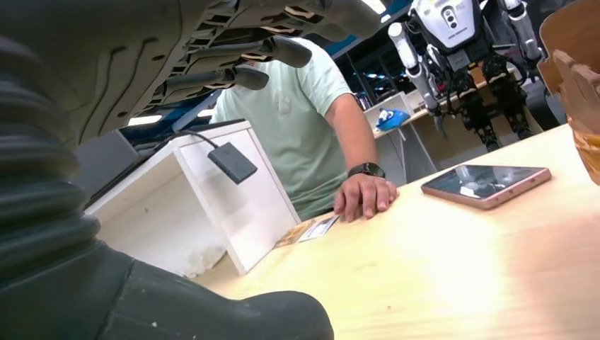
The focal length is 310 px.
How far off is the surface at <295, 111> from whoever took this picture?
A: 88 centimetres
B: 54 centimetres
C: 33 centimetres
A: 88 centimetres

